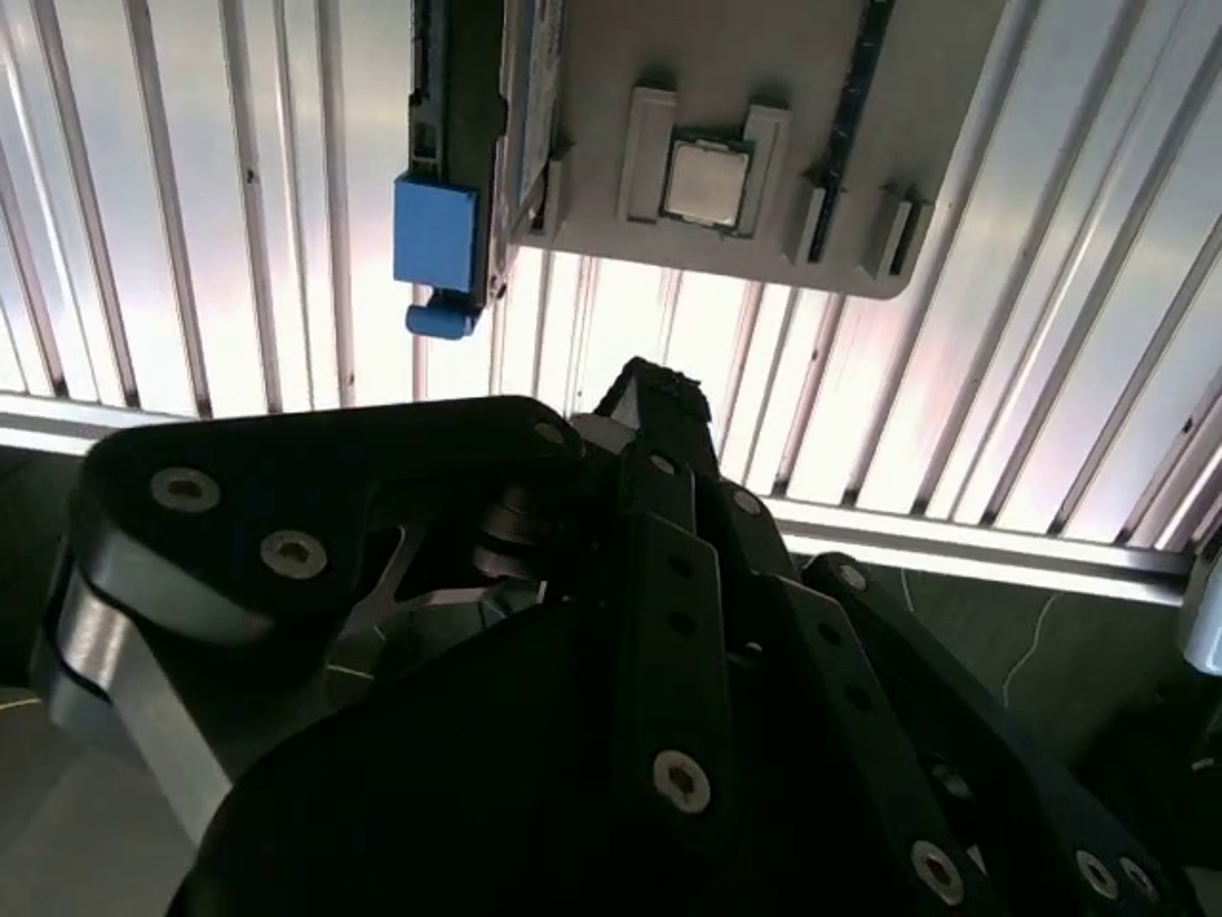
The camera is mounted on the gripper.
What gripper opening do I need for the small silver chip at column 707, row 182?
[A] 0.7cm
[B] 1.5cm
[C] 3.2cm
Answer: [C]
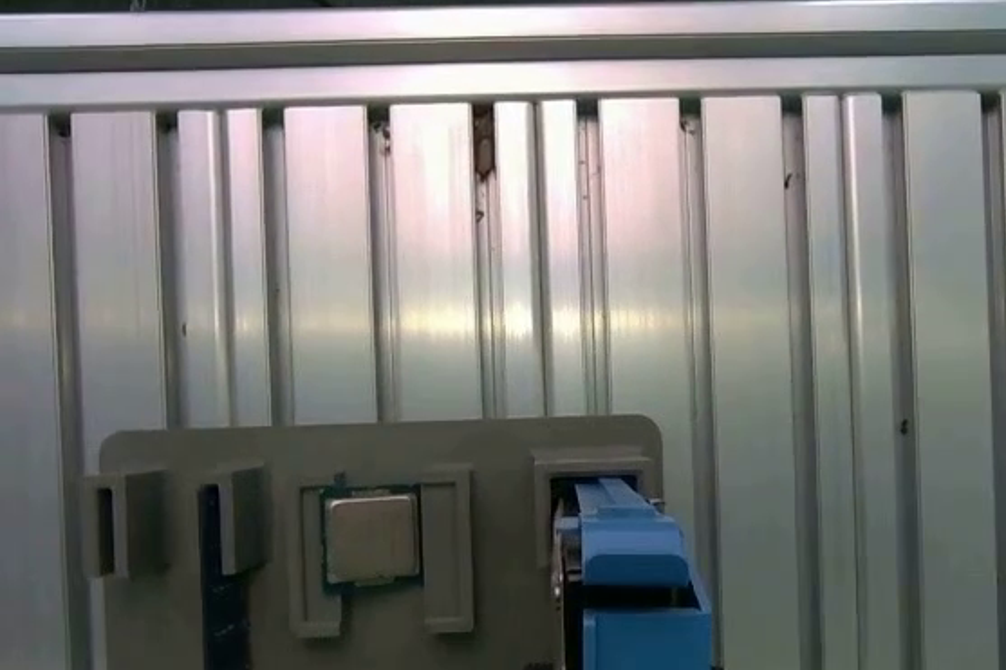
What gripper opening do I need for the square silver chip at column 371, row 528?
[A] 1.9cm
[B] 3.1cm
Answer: [B]
